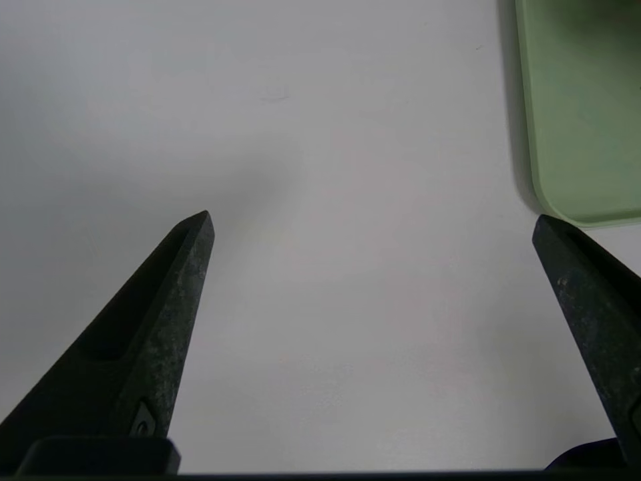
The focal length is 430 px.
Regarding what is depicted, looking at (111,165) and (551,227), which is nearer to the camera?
(551,227)

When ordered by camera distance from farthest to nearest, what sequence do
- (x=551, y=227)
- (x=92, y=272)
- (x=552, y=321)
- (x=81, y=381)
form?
(x=552, y=321)
(x=92, y=272)
(x=551, y=227)
(x=81, y=381)

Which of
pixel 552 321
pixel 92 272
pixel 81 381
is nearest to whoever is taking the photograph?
pixel 81 381

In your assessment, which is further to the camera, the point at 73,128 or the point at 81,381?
the point at 73,128

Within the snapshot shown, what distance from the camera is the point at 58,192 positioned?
238 mm

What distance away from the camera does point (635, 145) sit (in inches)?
10.56

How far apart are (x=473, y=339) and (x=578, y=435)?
0.10 m

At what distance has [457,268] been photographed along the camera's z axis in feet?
0.84

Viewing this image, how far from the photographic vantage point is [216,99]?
247 millimetres

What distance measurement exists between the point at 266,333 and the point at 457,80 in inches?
7.47

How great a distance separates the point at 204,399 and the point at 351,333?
0.09 metres

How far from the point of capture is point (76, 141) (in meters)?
0.24

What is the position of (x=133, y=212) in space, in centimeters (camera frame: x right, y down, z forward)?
(-10.2, -1.5, 24.2)

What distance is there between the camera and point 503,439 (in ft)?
0.85

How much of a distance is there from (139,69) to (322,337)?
0.18m

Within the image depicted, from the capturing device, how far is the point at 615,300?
0.09 meters

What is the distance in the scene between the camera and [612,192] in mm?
267

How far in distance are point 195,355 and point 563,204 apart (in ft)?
0.79

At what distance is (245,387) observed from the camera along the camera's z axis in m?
0.25

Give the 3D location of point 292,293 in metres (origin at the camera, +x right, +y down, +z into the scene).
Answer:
(-0.015, 0.031, 0.249)

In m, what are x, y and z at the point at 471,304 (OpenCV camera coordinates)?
(0.092, 0.039, 0.258)

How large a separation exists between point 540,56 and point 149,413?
291 millimetres

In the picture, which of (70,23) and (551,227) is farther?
(70,23)
